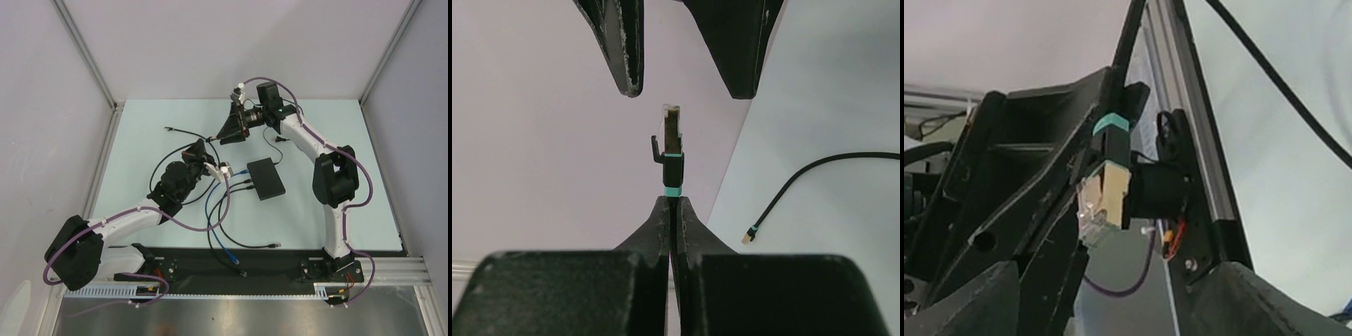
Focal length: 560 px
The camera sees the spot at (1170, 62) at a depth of 26.5 inches.
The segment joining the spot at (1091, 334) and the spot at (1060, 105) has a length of 29.2 inches.
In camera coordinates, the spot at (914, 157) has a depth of 13.1 inches.
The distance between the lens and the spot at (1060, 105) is 9.0 inches.
